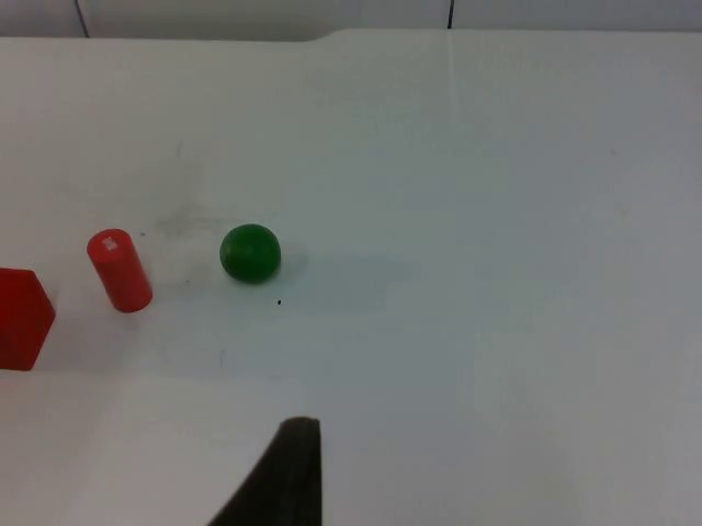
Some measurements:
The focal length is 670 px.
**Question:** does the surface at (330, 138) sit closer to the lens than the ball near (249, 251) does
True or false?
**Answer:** false

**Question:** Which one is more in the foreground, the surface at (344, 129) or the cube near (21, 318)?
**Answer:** The cube near (21, 318) is nearer the lens.

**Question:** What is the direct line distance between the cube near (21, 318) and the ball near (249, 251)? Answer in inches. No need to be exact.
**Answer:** Straight line: 6 inches.

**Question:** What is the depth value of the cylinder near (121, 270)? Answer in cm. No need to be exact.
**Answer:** Approximately 45 centimetres.

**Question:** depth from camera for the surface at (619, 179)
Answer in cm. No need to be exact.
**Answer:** About 58 centimetres.

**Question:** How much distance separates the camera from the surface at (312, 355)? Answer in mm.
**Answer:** Roughly 457 millimetres from the viewpoint.

